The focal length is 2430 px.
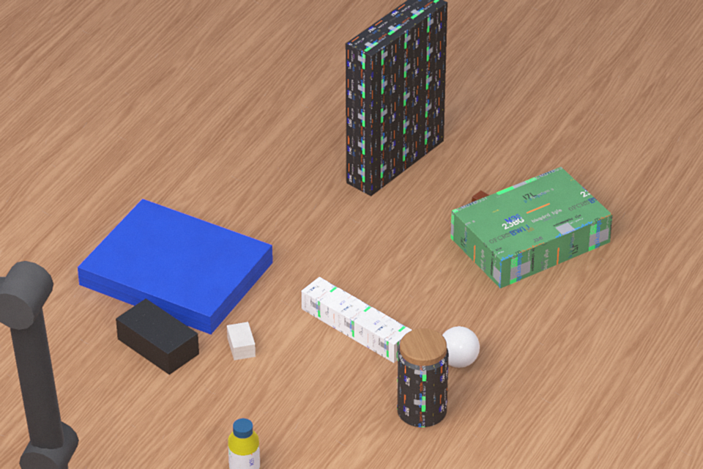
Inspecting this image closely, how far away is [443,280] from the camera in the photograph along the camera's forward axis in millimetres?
4001

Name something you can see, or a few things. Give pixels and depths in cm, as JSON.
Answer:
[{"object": "bottle", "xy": [243, 445], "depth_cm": 360.7}, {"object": "box", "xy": [354, 318], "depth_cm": 387.0}]

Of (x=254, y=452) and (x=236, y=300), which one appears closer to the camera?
(x=254, y=452)

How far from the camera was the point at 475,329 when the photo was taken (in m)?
3.911

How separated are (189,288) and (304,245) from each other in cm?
24.2

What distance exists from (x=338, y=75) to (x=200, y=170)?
36.4 centimetres

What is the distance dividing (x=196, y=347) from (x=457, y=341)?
41.5 centimetres

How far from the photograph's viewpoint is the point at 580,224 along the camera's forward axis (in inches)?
157.93

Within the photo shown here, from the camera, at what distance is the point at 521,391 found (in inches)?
149.67

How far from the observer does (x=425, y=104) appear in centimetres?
417.3

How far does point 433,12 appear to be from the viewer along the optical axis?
4.063 metres

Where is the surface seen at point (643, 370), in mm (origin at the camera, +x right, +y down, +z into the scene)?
(461, 215, 3837)

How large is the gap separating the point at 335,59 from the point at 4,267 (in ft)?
2.601

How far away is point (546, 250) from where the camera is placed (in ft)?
13.099

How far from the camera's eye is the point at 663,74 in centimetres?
442.7

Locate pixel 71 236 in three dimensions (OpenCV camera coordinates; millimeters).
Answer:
(-472, 3, 4088)

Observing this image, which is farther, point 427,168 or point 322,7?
point 322,7

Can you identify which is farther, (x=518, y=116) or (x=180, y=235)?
(x=518, y=116)
